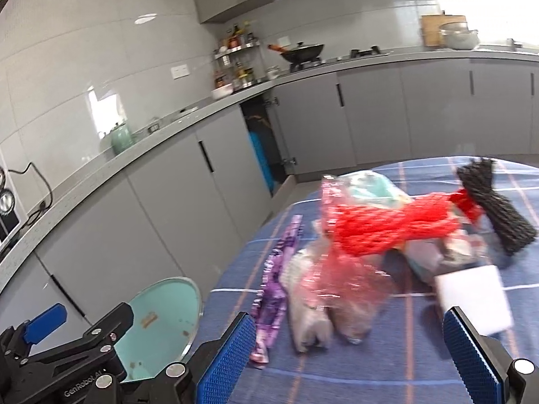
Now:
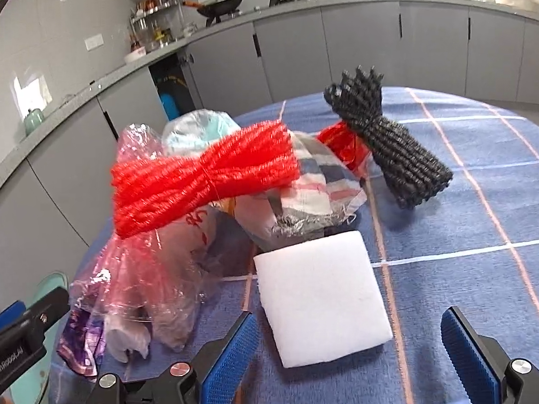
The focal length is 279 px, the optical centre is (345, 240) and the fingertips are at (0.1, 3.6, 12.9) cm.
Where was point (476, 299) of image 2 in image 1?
out of view
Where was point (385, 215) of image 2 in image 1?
[493, 258]
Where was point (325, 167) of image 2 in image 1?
[464, 225]
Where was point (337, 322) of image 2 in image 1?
[485, 316]
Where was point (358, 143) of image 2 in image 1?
[477, 208]
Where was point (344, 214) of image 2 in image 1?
[478, 256]
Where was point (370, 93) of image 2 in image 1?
[488, 175]
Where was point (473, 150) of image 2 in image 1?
out of view
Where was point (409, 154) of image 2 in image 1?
[513, 219]
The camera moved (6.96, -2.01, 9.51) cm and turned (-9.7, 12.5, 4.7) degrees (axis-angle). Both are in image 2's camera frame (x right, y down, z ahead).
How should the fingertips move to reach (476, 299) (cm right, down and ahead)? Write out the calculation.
In image 1: out of view, so can't triangulate
Depth by eye: about 14.5 cm
Right of the camera: about 7.5 cm
Down from the camera: about 3.4 cm
From the fingertips = (right, down, depth) - fingertips = (7.5, 3.4, 14.5) - (0.1, 3.6, 12.9) = (7.4, -0.2, 1.6) cm
Between the fingers? no
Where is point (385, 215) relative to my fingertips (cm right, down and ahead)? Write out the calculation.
In image 1: (493, 258)
Lens distortion: too large to triangulate
Depth by eye: about 20.1 cm
Right of the camera = (x - centre x) * depth / focal length = (385 - 345) * 20.1 / 279 = 2.9 cm
Down from the camera = (y - centre y) * depth / focal length = (215 - 240) * 20.1 / 279 = -1.8 cm
From the fingertips = (right, down, depth) - fingertips = (2.9, -1.8, 20.1) - (0.1, 3.6, 12.9) = (2.8, -5.4, 7.2) cm
Between the fingers? no
